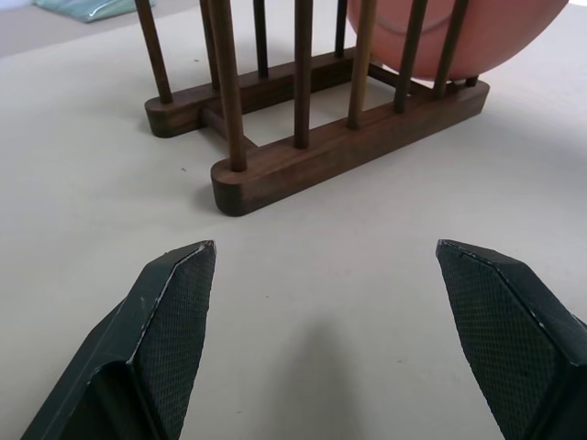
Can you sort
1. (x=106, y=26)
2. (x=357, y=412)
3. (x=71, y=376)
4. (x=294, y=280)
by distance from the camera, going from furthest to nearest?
(x=106, y=26)
(x=294, y=280)
(x=357, y=412)
(x=71, y=376)

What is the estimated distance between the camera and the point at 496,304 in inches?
2.89

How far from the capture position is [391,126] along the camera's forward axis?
0.683 feet

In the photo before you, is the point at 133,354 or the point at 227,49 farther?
the point at 227,49

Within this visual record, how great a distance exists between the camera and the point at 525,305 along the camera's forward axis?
6.5 cm

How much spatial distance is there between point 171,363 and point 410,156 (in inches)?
7.40

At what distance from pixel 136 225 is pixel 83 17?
0.407m

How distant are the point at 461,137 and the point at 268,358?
0.631ft

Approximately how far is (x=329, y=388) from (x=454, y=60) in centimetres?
20.8

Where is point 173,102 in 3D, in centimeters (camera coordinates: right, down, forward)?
(-7.5, -7.5, 22.8)

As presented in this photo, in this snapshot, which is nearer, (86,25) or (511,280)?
(511,280)

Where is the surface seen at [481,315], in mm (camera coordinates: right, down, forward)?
(42, 21, 80)

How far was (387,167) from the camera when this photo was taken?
0.209 meters

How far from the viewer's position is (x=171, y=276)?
7.3 cm

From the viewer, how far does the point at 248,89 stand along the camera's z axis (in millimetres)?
249

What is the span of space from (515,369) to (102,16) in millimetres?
547

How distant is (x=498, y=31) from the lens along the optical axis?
0.203 m

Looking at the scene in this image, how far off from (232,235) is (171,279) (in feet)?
0.312

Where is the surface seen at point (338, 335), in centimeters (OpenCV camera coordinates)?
(1.6, 4.0, 12.6)

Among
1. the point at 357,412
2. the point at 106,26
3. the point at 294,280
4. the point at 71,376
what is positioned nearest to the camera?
the point at 71,376

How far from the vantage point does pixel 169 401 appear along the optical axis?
6.7 cm

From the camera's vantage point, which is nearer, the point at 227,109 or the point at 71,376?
the point at 71,376

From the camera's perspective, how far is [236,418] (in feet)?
0.338
